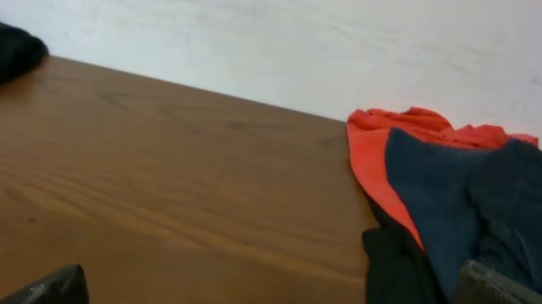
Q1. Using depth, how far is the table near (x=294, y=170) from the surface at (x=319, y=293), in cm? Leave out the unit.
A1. 18.1

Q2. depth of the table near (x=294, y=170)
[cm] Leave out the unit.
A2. 46.2

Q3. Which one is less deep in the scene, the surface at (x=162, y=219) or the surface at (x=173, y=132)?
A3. surface at (x=162, y=219)

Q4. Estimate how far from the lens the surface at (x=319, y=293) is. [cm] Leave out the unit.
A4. 30.7

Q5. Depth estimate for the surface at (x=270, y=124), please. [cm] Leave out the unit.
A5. 56.1

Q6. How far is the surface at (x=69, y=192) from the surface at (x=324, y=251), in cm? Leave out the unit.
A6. 25.2

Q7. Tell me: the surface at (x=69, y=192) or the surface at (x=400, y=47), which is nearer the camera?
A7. surface at (x=69, y=192)

